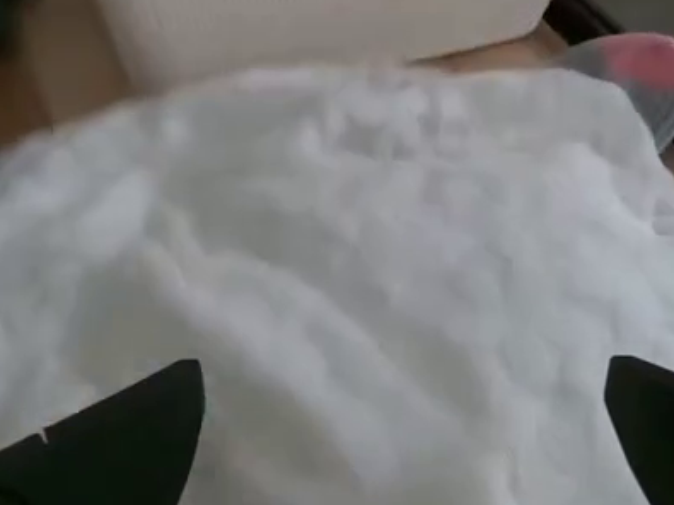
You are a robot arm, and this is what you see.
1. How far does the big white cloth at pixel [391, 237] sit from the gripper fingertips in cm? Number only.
6.0
